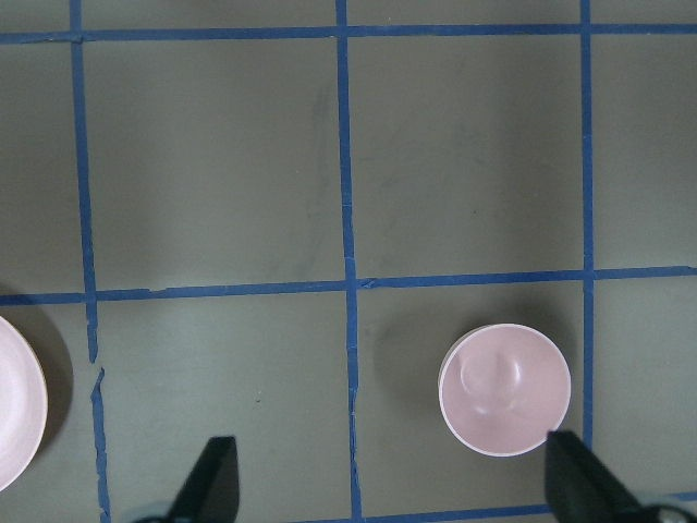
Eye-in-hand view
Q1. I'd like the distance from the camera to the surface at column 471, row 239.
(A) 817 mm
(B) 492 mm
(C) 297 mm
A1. (B) 492 mm

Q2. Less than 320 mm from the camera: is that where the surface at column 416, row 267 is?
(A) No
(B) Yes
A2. (A) No

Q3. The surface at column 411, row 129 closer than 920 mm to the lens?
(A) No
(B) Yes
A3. (B) Yes

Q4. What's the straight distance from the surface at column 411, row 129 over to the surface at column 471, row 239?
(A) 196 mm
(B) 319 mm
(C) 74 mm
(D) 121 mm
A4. (D) 121 mm

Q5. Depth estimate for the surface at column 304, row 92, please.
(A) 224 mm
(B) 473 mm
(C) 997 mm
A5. (B) 473 mm

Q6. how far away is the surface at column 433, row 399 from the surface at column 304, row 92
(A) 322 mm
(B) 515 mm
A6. (A) 322 mm

